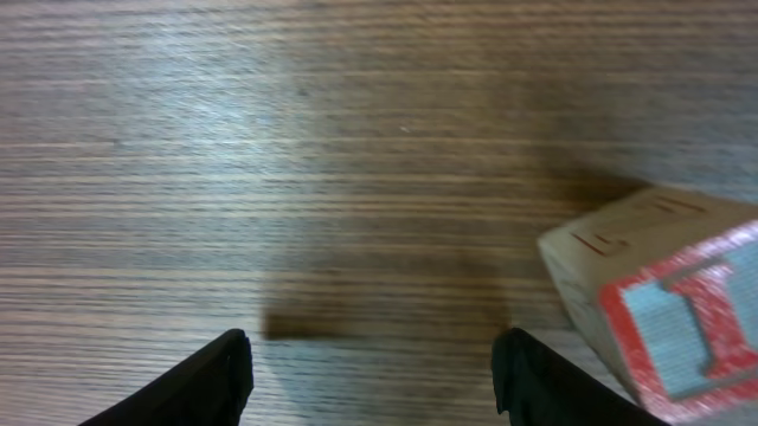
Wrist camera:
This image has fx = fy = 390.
The cube is located 0.062 metres from the end effector's fingertips.
